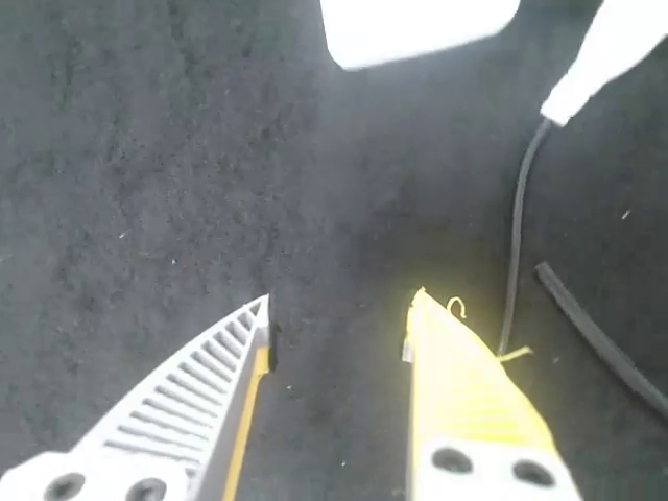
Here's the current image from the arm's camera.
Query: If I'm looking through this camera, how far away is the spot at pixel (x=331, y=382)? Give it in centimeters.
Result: roughly 16.0 cm
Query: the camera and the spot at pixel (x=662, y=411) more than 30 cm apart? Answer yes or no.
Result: no
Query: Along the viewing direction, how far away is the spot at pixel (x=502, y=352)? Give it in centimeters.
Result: roughly 15.1 cm
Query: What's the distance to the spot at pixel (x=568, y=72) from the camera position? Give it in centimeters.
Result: roughly 13.6 cm
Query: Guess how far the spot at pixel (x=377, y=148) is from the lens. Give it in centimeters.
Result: roughly 14.6 cm
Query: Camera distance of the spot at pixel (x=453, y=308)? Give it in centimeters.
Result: roughly 15.1 cm
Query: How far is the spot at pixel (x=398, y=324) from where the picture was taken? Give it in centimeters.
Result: roughly 15.4 cm
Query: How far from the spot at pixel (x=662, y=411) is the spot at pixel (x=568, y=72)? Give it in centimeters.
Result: roughly 10.7 cm
